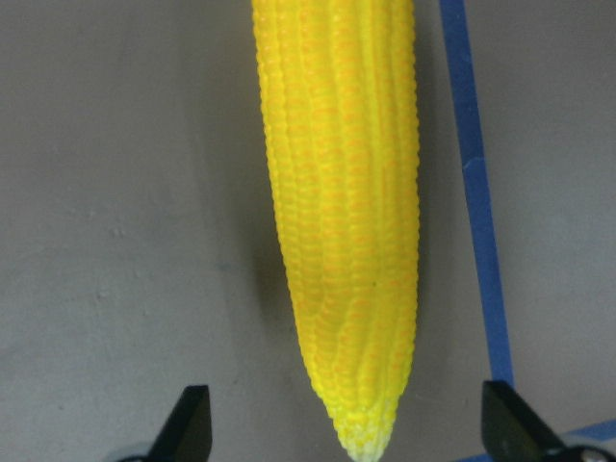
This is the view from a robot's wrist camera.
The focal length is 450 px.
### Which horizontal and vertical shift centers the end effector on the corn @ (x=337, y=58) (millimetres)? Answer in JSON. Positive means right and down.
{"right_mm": -4, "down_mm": -111}

